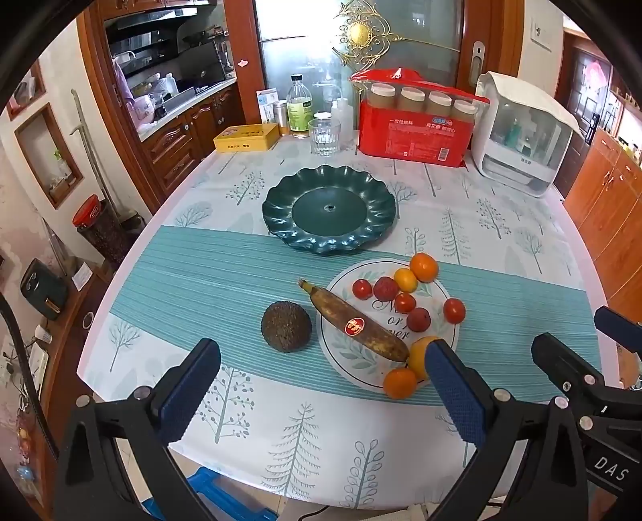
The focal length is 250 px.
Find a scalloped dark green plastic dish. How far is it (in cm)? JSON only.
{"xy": [326, 209], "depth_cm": 44.7}
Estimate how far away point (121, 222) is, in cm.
116.1
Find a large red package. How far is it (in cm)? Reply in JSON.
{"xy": [389, 132], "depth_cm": 49.7}
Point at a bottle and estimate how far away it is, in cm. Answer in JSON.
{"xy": [299, 98], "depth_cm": 56.5}
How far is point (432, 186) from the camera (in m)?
0.493
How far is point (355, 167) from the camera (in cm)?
54.1
